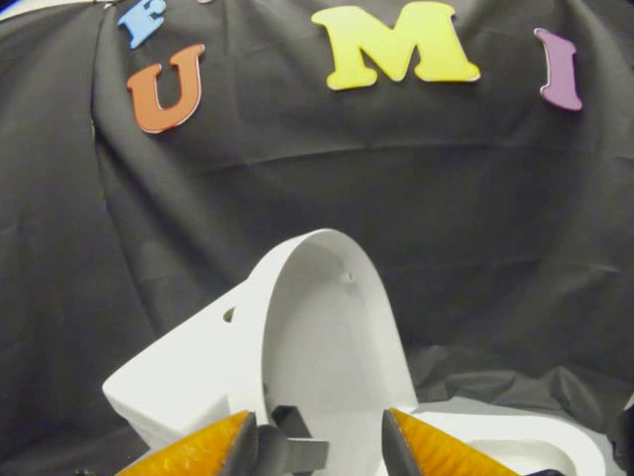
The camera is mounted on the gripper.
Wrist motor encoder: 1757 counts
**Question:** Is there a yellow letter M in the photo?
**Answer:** Yes, there is a yellow letter M near the top.

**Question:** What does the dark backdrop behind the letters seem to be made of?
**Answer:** It seems to be made of fabric.

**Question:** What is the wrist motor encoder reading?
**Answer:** The wrist motor encoder reads 1757 counts.

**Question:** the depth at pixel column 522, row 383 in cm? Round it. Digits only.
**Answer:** 88

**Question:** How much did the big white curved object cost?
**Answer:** Can't tell from the photo.

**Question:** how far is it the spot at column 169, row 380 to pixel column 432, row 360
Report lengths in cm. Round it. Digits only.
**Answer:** 107

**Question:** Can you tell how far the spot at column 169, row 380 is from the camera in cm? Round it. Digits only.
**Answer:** 20

